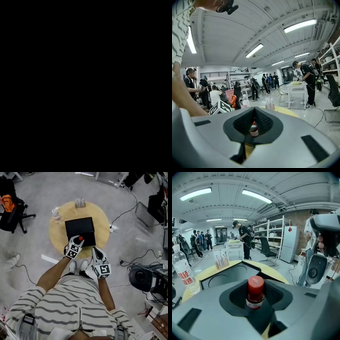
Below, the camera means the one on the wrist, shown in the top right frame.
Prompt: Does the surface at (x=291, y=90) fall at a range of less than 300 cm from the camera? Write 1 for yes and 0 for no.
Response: 1

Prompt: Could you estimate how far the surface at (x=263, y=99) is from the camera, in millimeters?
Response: 2698 mm

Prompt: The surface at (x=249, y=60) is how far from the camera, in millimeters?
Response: 3625 mm

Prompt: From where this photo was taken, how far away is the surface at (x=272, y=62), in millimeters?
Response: 4347 mm

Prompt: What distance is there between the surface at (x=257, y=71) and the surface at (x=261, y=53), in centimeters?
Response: 188.2 cm

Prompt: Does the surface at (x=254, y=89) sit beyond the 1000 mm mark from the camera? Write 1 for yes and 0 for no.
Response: 1

